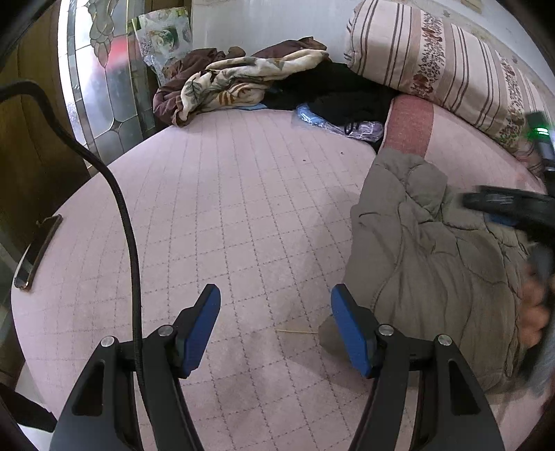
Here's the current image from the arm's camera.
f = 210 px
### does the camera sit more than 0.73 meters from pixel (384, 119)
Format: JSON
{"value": false}

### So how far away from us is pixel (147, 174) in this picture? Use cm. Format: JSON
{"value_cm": 34.4}

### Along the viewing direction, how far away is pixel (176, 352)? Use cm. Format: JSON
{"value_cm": 6.3}

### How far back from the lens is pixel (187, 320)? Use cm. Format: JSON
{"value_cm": 7.8}

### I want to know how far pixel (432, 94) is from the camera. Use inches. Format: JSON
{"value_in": 13.8}

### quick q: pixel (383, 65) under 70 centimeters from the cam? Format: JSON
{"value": true}

